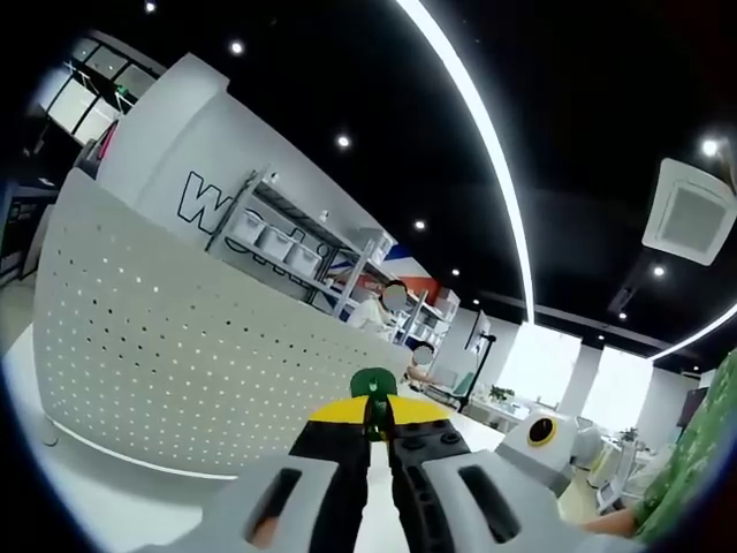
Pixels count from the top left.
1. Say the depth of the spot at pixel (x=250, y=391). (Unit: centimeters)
Approximately 29.4 cm.
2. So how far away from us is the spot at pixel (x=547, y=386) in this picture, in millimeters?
Approximately 4158 mm.
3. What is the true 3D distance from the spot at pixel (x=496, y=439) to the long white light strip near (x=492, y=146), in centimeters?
Approximately 201.3 cm.
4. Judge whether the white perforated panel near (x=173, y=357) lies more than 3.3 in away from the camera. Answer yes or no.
Yes.
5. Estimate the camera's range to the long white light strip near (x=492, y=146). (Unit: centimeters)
Approximately 139.4 cm.
